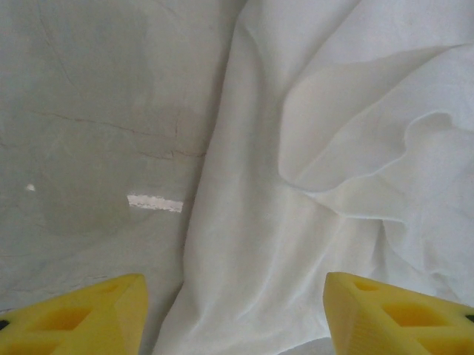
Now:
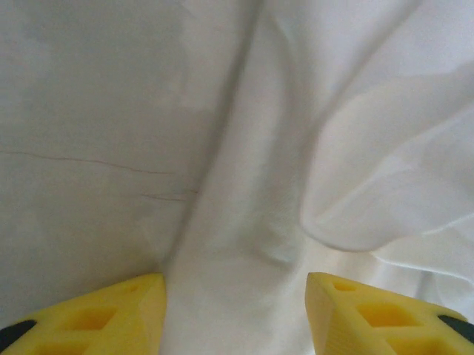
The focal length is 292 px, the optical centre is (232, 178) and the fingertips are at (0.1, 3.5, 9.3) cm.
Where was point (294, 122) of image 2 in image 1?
[263, 99]
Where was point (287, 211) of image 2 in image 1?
[267, 167]
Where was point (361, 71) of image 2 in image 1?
[309, 63]
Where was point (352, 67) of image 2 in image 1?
[303, 60]
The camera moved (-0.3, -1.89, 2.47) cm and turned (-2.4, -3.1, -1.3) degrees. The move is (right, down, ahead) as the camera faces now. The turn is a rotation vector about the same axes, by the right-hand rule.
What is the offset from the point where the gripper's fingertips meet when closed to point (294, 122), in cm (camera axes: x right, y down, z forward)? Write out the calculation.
Same point in image 1: (263, 99)
Lens distortion: small
With the camera's turn undone = (263, 99) rotated by (2.4, 3.1, 1.3) degrees = (282, 86)
Parallax in y = 86 - 122 = -36 px
Pixels from centre = 86 - 178 = -92 px
Depth = (focal length * move down - pixels from centre * move ahead) / parallax = (292 * (-1.89) - (-92) * 2.47) / (-36) = (-551.88 - (-227.24)) / (-36) = -324.64 / (-36) = 9.0 cm
Right of the camera = (x - centre x) * depth / focal length = (294 - 232) * 9.0 / 292 = 1.9 cm
Down from the camera = (y - centre y) * depth / focal length = (122 - 178) * 9.0 / 292 = -1.7 cm
Offset = (right, down, depth) - fingertips = (1.9, -1.7, 9.0) - (0.1, 3.5, 9.3) = (1.8, -5.2, -0.3) cm
If I closed now, would that point be between the fingertips? no
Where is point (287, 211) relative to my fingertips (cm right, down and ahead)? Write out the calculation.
Same point in image 1: (267, 167)
Lens distortion: small
With the camera's turn undone = (267, 167) rotated by (2.4, 3.1, 1.3) degrees = (284, 156)
Parallax in y = 156 - 211 = -55 px
Pixels from centre = 156 - 178 = -22 px
Depth = (focal length * move down - pixels from centre * move ahead) / parallax = (292 * (-1.89) - (-22) * 2.47) / (-55) = (-551.88 - (-54.34)) / (-55) = -497.54 / (-55) = 9.0 cm
Right of the camera = (x - centre x) * depth / focal length = (287 - 232) * 9.0 / 292 = 1.7 cm
Down from the camera = (y - centre y) * depth / focal length = (211 - 178) * 9.0 / 292 = 1.0 cm
Offset = (right, down, depth) - fingertips = (1.7, 1.0, 9.0) - (0.1, 3.5, 9.3) = (1.6, -2.5, -0.3) cm
If I closed now, would that point be between the fingertips? no
